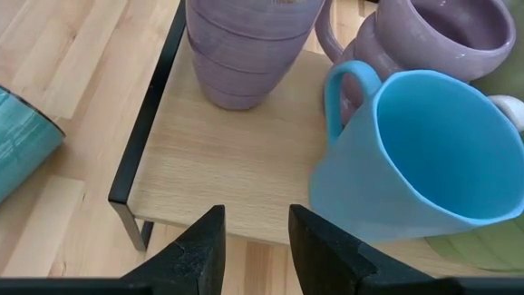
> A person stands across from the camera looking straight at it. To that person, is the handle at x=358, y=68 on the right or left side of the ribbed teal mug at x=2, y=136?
left
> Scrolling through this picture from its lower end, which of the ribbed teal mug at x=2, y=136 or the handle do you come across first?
the ribbed teal mug
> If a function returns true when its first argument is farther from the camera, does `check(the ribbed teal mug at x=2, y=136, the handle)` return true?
yes
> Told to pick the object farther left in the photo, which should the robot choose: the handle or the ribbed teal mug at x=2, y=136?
the ribbed teal mug
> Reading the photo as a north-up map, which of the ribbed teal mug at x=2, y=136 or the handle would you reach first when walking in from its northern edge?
the handle
